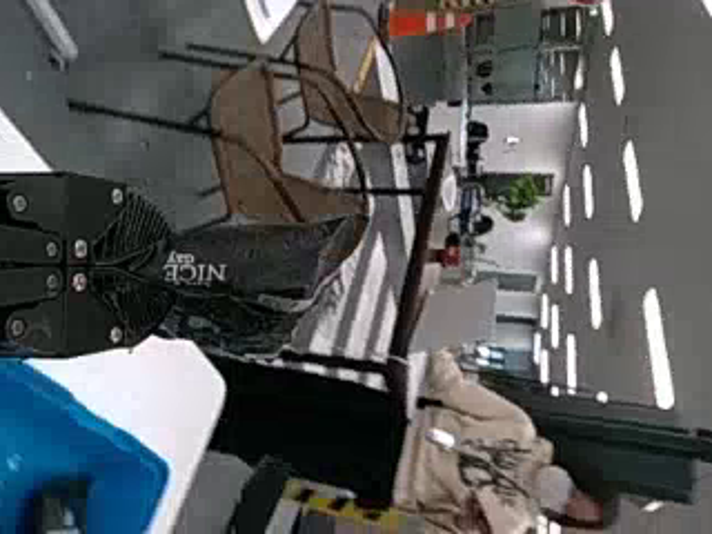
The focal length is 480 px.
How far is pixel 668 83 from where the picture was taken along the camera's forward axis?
16.898 ft

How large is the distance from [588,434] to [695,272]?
317.6cm

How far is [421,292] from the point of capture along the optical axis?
5.357 ft

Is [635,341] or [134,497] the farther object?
[635,341]

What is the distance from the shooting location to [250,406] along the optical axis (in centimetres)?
184.8

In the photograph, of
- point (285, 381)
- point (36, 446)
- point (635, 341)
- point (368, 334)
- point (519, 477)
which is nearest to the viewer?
point (36, 446)

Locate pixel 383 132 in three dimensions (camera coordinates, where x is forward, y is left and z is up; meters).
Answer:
(2.077, -0.116, 0.579)

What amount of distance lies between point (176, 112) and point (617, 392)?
20.945ft

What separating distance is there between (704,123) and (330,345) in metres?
3.66

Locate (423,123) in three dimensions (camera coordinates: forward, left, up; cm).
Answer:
(553.3, -76.4, 163.9)

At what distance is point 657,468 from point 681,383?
3.13m

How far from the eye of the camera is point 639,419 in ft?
5.92

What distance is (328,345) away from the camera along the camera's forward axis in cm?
367.0

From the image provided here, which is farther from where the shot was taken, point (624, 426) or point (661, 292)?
point (661, 292)

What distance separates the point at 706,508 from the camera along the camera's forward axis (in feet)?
11.76

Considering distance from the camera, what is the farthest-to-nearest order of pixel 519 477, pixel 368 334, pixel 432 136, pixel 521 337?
pixel 521 337, pixel 368 334, pixel 432 136, pixel 519 477

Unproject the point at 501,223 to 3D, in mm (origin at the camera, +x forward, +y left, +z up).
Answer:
(9753, -2879, 865)

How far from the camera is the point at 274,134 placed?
5.510 feet

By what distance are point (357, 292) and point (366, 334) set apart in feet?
1.81

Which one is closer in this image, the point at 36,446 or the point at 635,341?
the point at 36,446

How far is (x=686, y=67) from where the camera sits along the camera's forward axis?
4.72 m

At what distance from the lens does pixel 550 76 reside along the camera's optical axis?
367.10 inches

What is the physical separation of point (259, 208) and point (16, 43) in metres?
0.78
